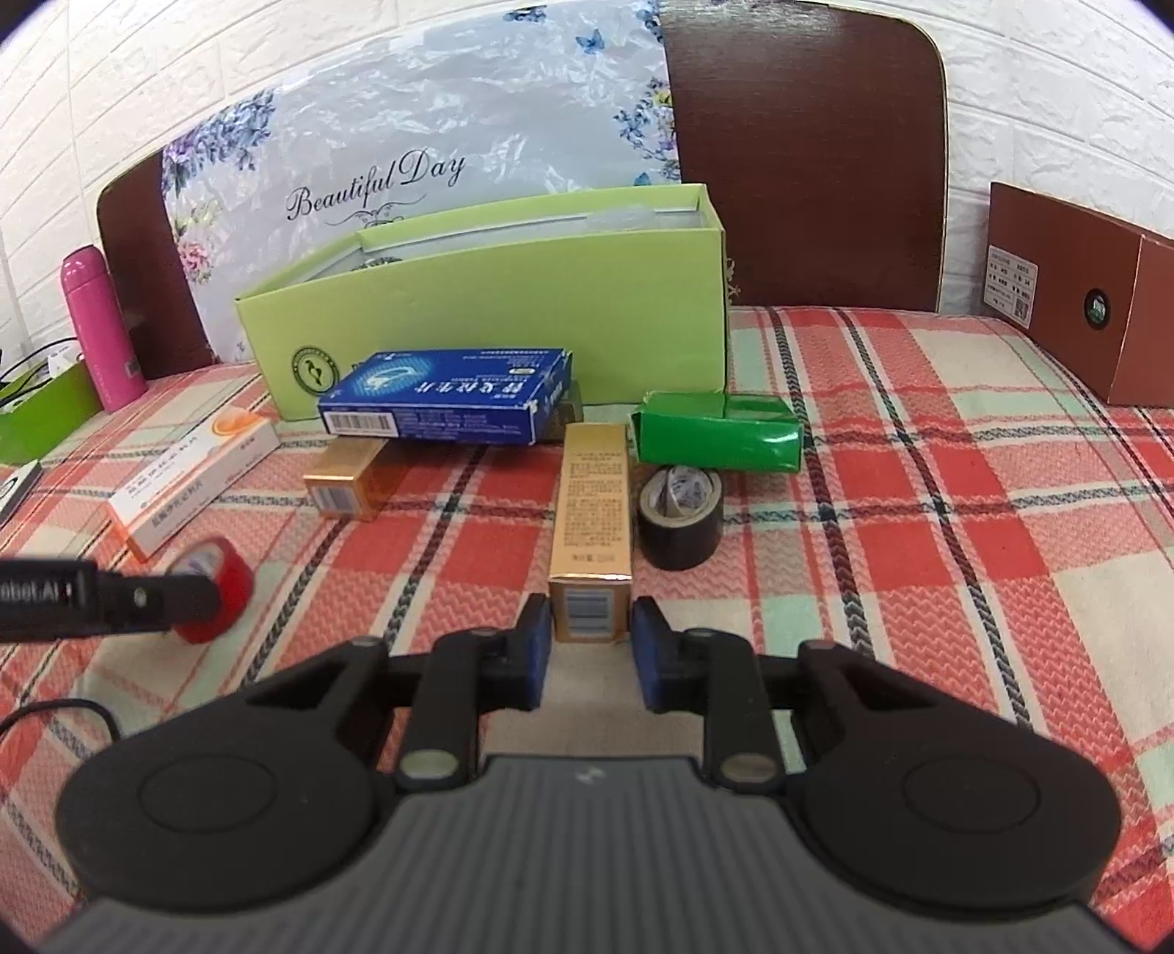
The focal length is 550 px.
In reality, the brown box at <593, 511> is 0.02 metres wide.
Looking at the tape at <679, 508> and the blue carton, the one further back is the blue carton.
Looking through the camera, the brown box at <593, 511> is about 0.15 metres away.
